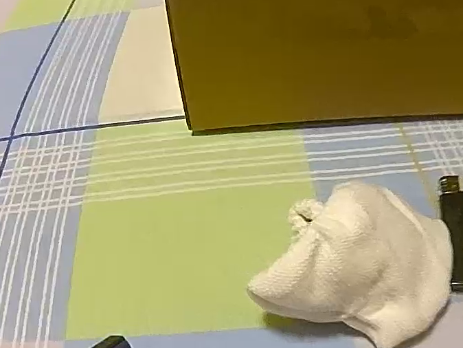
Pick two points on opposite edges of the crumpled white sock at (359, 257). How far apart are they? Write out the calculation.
Actual size ≈ 6.9 cm
Edges: (337, 322), (384, 188)
Size in pixels = √((384 − 337)² + (322 − 188)²) = 142 px
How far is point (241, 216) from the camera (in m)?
0.302
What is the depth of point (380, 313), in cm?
23.4
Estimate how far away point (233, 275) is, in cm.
27.5
